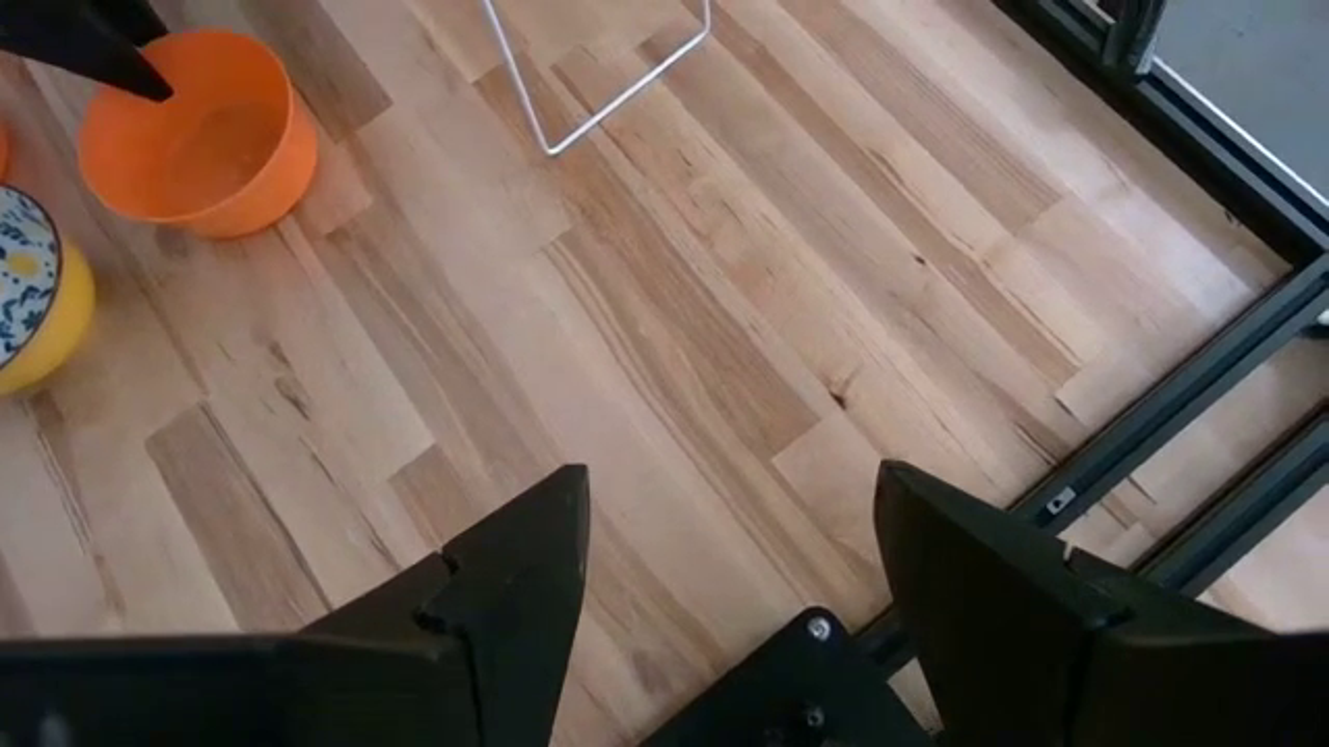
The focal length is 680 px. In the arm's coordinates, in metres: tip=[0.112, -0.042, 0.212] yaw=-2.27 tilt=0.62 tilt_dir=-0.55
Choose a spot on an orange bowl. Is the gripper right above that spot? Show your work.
Orange bowl: pixel (196, 162)
Where the gripper would land: (749, 528)
Gap right in the image ≈ -0.321 m
Gap up in the image ≈ 0.212 m
Image right, in the arm's axes = (cos(yaw), sin(yaw)) = (cos(-2.27), sin(-2.27)) = (-0.644, -0.765)
Image up, in the arm's axes = (-sin(yaw), cos(yaw)) = (0.765, -0.644)
Move = gap right × image right + gap up × image up = -0.321 × (-0.644, -0.765) + 0.212 × (0.765, -0.644) = (0.369, 0.109) m
Target = tip + move = (0.112, -0.042) + (0.369, 0.109) = (0.481, 0.067) m
Length of the move = √(0.369² + 0.109²) = 0.385 m
Lined up (within 0.02 m)? 0.385 ≥ 0.02, so no
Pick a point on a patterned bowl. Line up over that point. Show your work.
Patterned bowl: pixel (48, 297)
Where the gripper would land: (749, 528)
Gap right in the image ≈ -0.351 m
Gap up in the image ≈ 0.113 m
Image right, in the arm's axes = (cos(yaw), sin(yaw)) = (cos(-2.27), sin(-2.27)) = (-0.644, -0.765)
Image up, in the arm's axes = (-sin(yaw), cos(yaw)) = (0.765, -0.644)
Move = gap right × image right + gap up × image up = -0.351 × (-0.644, -0.765) + 0.113 × (0.765, -0.644) = (0.312, 0.196) m
Target = tip + move = (0.112, -0.042) + (0.312, 0.196) = (0.424, 0.154) m
Length of the move = √(0.312² + 0.196²) = 0.368 m
Lined up before the move (within 0.02 m)? 0.368 ≥ 0.02, so no
